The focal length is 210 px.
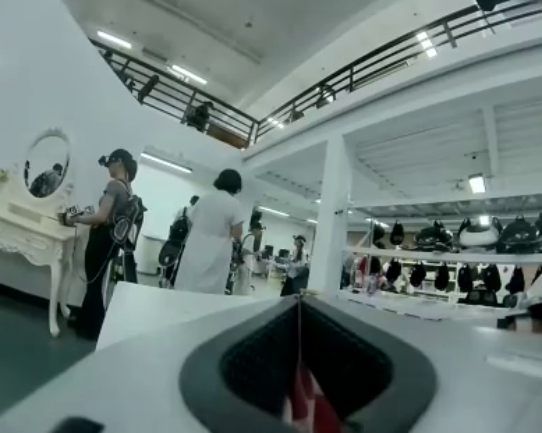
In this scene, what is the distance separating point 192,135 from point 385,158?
3.409 meters

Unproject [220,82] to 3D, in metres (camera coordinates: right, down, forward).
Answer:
(-1.832, -4.602, 6.428)

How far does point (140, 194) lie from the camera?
4.197 metres

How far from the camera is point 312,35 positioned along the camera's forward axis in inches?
141.30

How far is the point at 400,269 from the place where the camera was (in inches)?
79.08

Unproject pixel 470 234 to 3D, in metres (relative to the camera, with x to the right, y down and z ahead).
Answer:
(1.444, 0.168, 1.162)

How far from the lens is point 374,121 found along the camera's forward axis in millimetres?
1837

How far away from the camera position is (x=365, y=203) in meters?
1.913

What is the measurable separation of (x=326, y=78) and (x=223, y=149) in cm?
233.6

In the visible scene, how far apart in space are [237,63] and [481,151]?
6514 mm

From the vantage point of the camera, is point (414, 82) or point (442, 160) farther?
point (442, 160)

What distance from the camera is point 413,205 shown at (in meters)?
1.598

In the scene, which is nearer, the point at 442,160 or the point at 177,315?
the point at 177,315

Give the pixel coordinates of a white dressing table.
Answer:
(13,238)

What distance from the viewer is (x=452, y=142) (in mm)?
2015

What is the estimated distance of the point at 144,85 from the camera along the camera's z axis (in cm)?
349.0

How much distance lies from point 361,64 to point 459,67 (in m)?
1.789

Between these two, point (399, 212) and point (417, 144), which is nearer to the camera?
point (399, 212)
